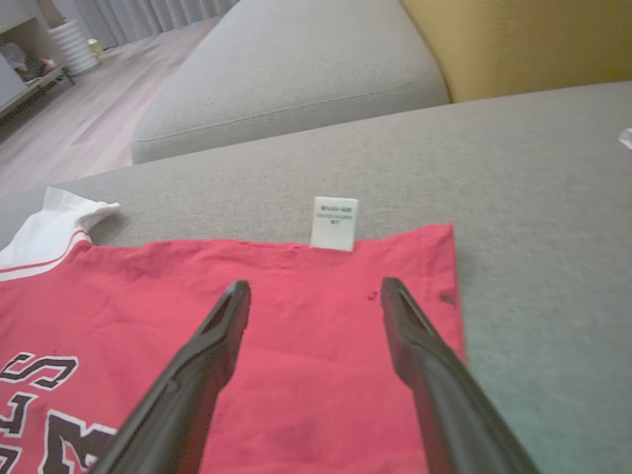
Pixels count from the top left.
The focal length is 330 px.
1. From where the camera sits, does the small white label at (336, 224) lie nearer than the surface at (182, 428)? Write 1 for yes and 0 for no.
0
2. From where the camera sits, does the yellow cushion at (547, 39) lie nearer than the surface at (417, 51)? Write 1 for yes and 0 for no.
1
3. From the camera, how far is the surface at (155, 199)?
31.4cm
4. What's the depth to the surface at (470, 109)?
32.1cm
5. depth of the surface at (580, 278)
16.7cm
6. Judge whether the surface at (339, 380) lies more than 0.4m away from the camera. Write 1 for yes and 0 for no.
0
